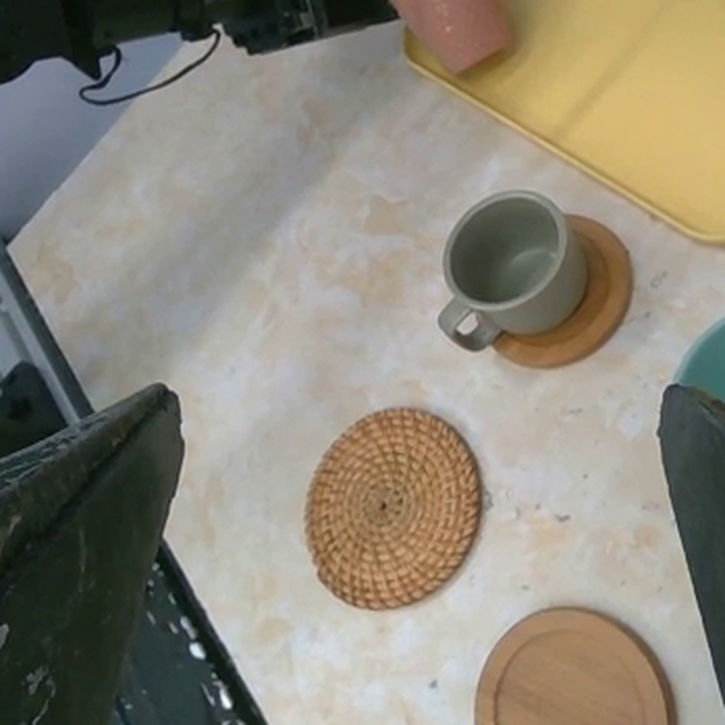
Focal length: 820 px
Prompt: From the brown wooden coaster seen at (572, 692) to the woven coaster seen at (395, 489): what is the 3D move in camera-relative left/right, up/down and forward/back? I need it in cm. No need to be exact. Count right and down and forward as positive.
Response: (-8, -7, +8)

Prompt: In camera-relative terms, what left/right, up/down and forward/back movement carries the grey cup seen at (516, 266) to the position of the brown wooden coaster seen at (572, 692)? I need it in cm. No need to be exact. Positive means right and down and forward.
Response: (+2, +19, -9)

